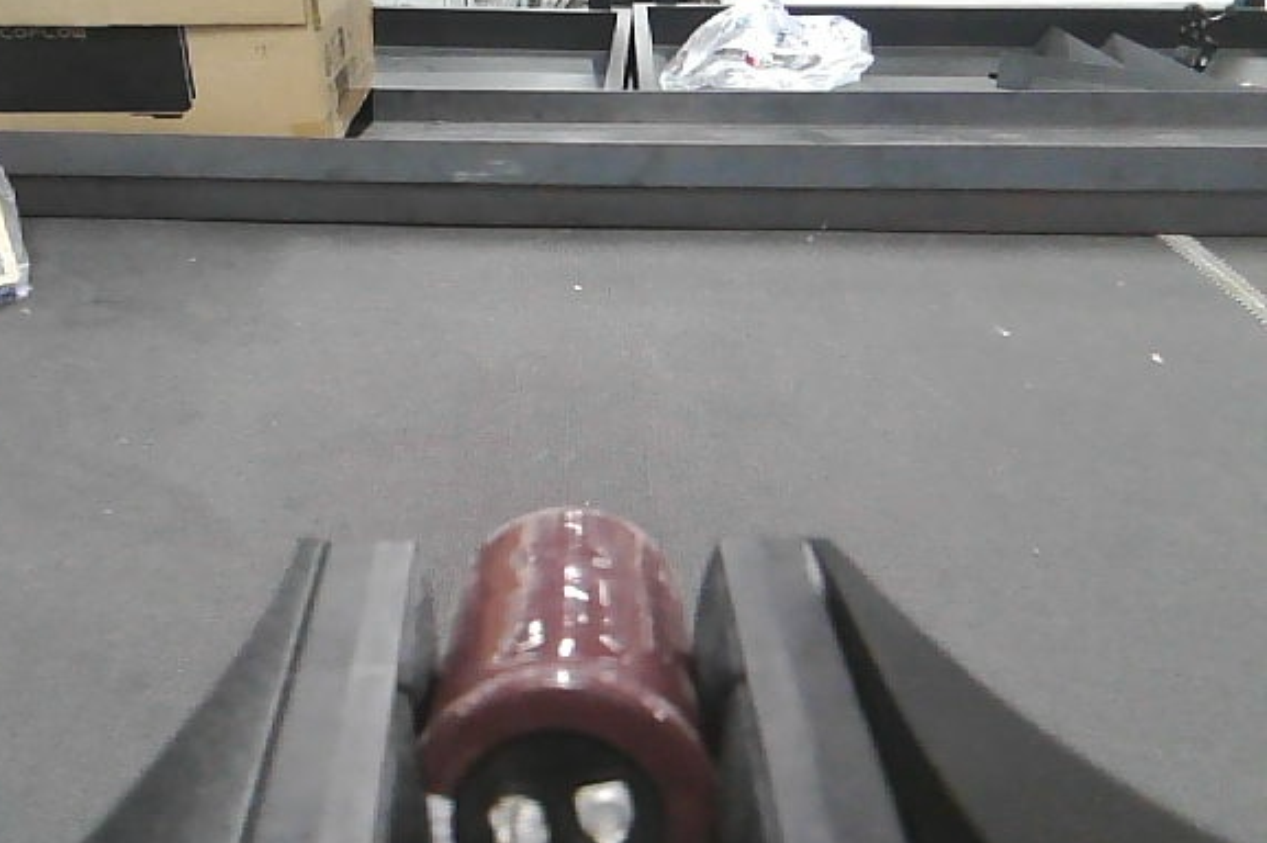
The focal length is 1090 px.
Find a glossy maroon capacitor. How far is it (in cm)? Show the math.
Position in the image: (567, 679)
Endpoints: (433, 695), (694, 695)
Size in the image = 694 - 433 = 261 px
Real size ≈ 2.3 cm
Depth = focal length * real size / size in the image = 1090 * 2.3 / 261 = 9.6 cm
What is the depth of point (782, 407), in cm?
66.4
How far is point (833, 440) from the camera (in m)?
0.632
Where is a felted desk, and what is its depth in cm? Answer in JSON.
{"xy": [519, 358], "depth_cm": 71.5}
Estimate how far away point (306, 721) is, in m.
0.082
